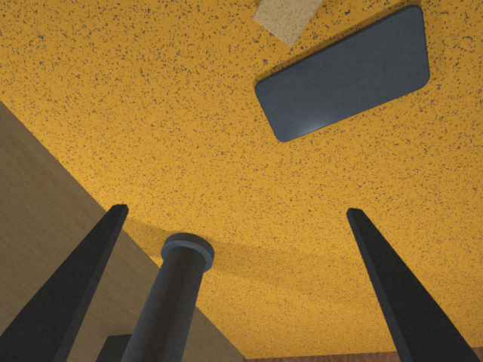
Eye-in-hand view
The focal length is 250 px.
- I need to line up with the point at (298,246). How far sideways, in millimetres? Roughly is fine. Positive means right.
= +92
- Exercise: find the lateral displacement from the fingertips to the phone. Use millimetres. Roughly is fine. Use signs: + is right.
= +104
- How far forward until the jaws are level with the phone, in millimetres? Roughly is fine.
= 168
- Which way should I jog the tool to line it up with the point at (408,250), left or right?
= right
- Along the gripper's pointing direction, how far is the fingertip plane from the point at (298,246), in millimetres? Roughly is fine.
= 144
- Quick one: is the point at (426,215) leftward of the tool tip? (yes/no)
= No.
